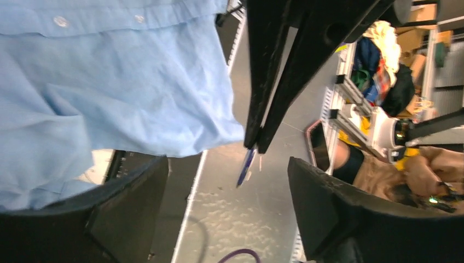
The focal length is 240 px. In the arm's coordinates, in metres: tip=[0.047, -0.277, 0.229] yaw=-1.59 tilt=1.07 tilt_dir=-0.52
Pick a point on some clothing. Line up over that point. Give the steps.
Clothing: pixel (115, 82)
Going straight down, the gripper lands at: (126, 149)
Offset right in the image: about -0.012 m
Offset up in the image: about 0.085 m
Image right, in the arm's axes = (cos(yaw), sin(yaw)) = (cos(-1.59), sin(-1.59)) = (-0.019, -1.000)
Image up, in the arm's axes = (-sin(yaw), cos(yaw)) = (1.000, -0.019)
Move = offset right * image right + offset up * image up = -0.012 * (-0.019, -1.000) + 0.085 * (1.000, -0.019) = (0.085, 0.010) m
New position = tip + move = (0.047, -0.277) + (0.085, 0.010) = (0.132, -0.267) m
Length of the move = sqrt(0.085^2 + 0.010^2) = 0.086 m
Lined up before moving (within 0.02 m)? 0.086 >= 0.02, so no
